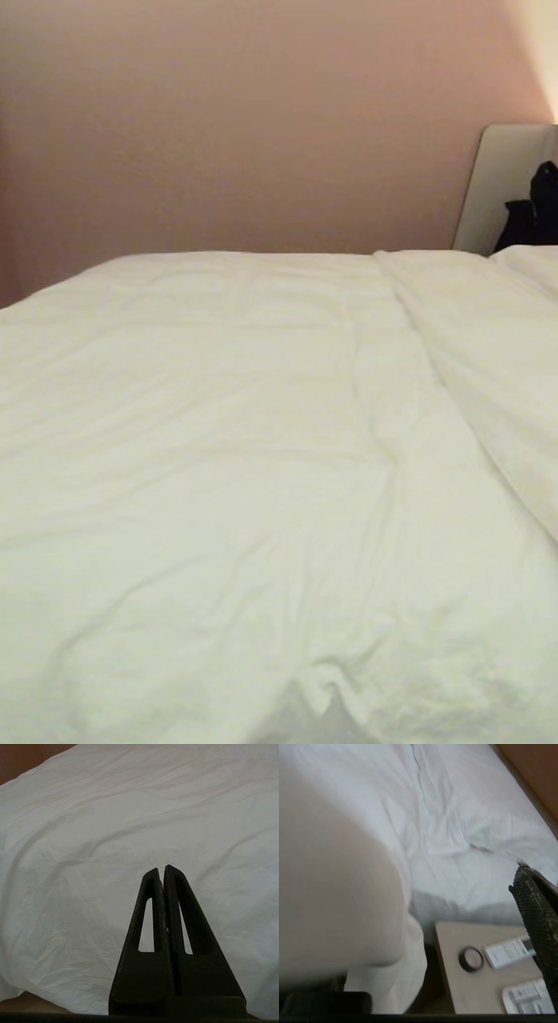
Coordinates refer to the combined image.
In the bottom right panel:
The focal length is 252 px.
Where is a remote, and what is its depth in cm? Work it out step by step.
Pixel: (510, 951)
Opposite edges: (506, 941), (513, 963)
Size in pixels = √((513 − 506)² + (963 − 941)²) = 23 px
Physical size ≈ 5.6 cm
Distance from the camera = focal length × physical size ÷ size in pixels = 252 × 5.6 ÷ 23 = 61.4 cm
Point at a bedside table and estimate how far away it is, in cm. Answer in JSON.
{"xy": [484, 984], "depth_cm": 53.4}
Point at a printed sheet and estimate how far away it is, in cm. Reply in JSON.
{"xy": [525, 998], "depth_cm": 53.5}
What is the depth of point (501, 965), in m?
0.578
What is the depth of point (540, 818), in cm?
78.6
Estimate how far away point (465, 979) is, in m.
0.527
